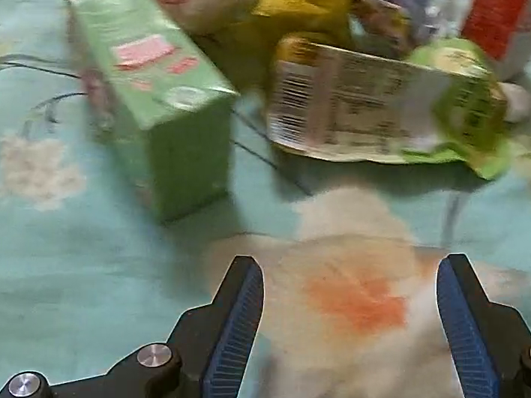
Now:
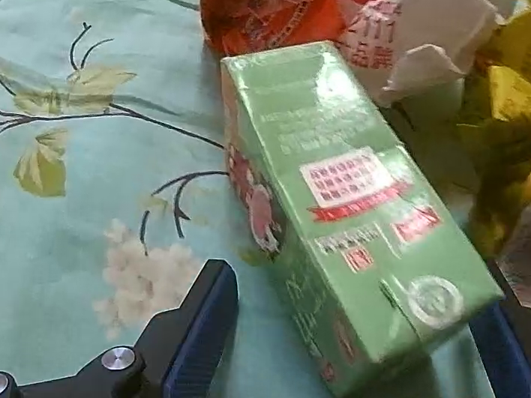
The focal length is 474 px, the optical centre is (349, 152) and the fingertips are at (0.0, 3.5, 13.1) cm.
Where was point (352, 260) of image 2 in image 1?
[138, 87]
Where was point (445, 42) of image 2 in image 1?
out of view
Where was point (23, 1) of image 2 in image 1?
out of view
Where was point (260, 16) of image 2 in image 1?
out of view
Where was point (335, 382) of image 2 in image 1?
[150, 198]
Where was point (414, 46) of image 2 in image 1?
out of view
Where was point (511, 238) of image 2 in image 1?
[278, 96]
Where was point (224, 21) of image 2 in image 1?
out of view
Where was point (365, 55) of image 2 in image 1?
out of view
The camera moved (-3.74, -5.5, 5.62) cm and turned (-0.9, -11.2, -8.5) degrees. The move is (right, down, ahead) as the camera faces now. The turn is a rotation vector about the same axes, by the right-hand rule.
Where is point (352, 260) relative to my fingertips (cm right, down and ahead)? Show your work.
In image 1: (138, 87)
Lens distortion: noticeable, but triangulation still works here
With the camera's turn undone = (138, 87) rotated by (0.9, 11.2, 8.5) degrees = (252, 62)
Disparity in y = 62 − 260 = -198 px
Pixels from centre = 62 − 152 = -90 px
Depth = (focal length × move down − pixels from centre × move ahead) / disparity = (474 × (-5.5) − (-90) × 5.62) / (-198) = (-2607 − (-505.8)) / (-198) = -2101.2 / (-198) = 10.6 cm
Right of the camera = (x − centre x) × depth / focal length = (352 − 349) × 10.6 / 474 = 0.1 cm
Down from the camera = (y − centre y) × depth / focal length = (260 − 152) × 10.6 / 474 = 2.4 cm
Offset = (right, down, depth) − fingertips = (0.1, 2.4, 10.6) − (0.0, 3.5, 13.1) = (0.1, -1.1, -2.5) cm
Between the fingers? maybe
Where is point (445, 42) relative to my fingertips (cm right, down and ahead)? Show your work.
In image 1: out of view, so can't triangulate
Depth ≈ 16.2 cm
Right of the camera ≈ 3.4 cm
Down from the camera ≈ -3.9 cm
Offset = (right, down, depth) − fingertips = (3.4, -3.9, 16.2) − (0.0, 3.5, 13.1) = (3.4, -7.4, 3.1) cm
Between the fingers? no
